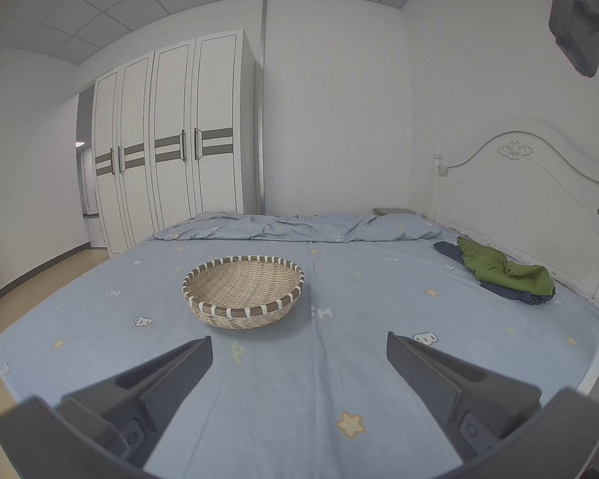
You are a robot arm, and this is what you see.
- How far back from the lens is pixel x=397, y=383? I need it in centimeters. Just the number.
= 23.5
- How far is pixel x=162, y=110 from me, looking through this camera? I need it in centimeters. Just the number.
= 114.4
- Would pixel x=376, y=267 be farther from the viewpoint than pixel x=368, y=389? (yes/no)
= yes
